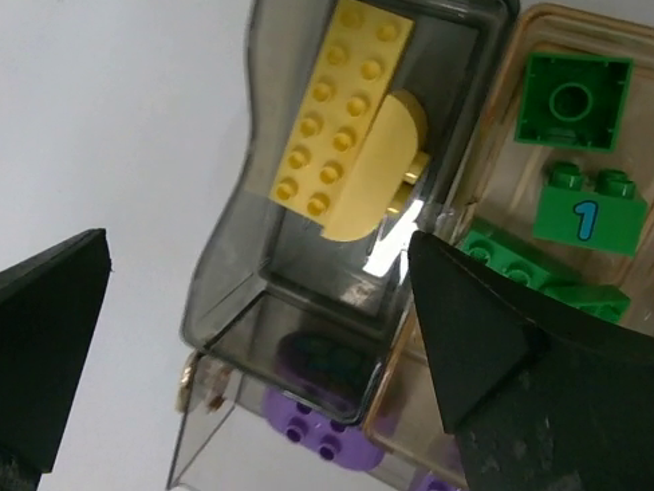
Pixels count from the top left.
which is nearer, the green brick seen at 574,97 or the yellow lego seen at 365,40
green brick
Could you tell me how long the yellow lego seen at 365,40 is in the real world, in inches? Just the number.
3.7
